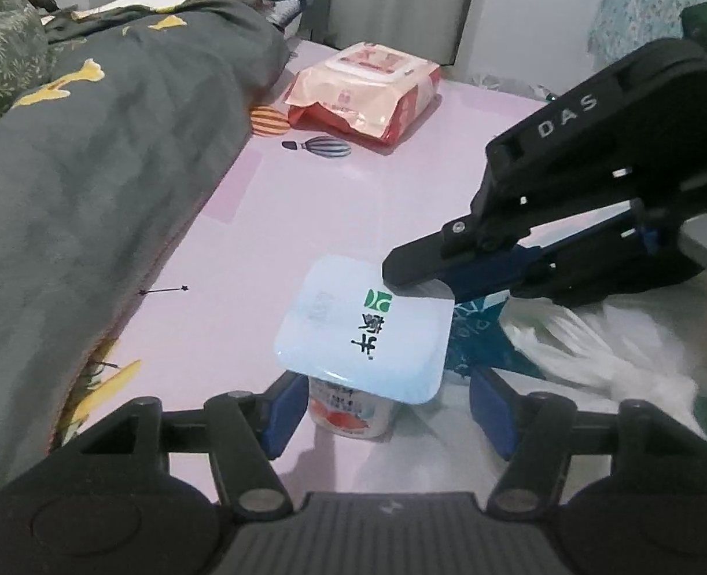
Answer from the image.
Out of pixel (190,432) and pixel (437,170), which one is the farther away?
Pixel (437,170)
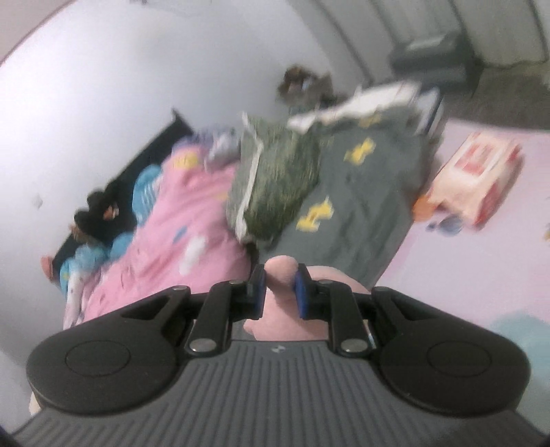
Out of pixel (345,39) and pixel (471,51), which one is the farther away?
Pixel (345,39)
